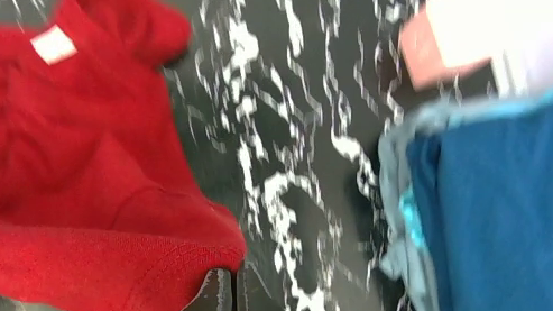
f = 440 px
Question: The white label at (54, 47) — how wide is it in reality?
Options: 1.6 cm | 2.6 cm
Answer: 2.6 cm

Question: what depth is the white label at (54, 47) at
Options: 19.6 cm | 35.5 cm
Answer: 35.5 cm

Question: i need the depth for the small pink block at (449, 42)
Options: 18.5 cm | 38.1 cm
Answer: 38.1 cm

